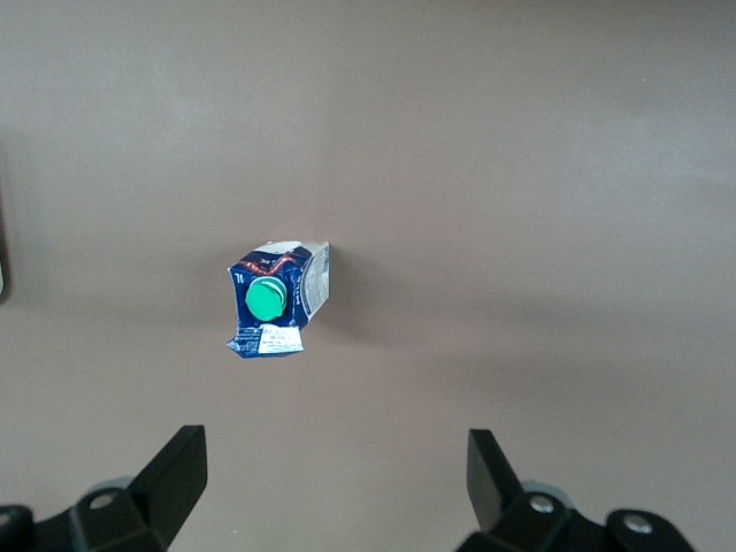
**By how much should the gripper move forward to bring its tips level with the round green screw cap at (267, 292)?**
19 cm

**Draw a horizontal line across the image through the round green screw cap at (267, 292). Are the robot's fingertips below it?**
yes

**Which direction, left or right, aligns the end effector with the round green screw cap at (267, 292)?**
left

